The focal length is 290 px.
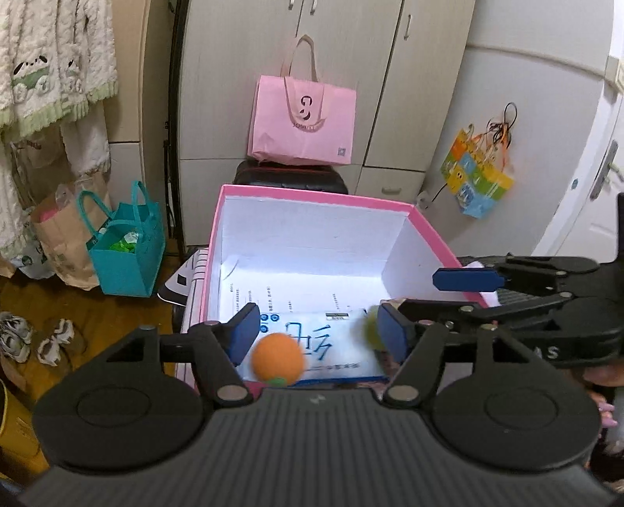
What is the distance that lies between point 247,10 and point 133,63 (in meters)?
0.43

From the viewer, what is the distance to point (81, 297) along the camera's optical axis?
0.90 m

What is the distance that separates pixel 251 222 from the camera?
287mm

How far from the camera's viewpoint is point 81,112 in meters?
0.60

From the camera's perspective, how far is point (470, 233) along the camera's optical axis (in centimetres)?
101.4

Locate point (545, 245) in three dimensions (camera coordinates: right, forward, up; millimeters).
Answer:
(731, 712, -14)

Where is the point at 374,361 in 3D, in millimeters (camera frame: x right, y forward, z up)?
(51, 233, -104)

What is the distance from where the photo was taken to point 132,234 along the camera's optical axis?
31.91 inches

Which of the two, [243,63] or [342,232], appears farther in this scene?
[243,63]

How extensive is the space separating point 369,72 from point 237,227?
2.905 feet

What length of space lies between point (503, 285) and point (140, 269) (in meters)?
0.85

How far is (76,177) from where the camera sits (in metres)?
0.76

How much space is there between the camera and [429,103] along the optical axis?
1.03 metres

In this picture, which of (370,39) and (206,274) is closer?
(206,274)

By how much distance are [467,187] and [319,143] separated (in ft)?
1.70

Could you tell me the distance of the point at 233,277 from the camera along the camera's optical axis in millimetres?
310

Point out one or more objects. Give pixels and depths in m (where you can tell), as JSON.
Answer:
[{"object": "pink box", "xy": [312, 195], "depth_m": 0.281}, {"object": "teal bag", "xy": [127, 250]}, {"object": "orange soft ball", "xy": [278, 359], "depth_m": 0.193}]

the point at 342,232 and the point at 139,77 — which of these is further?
the point at 139,77
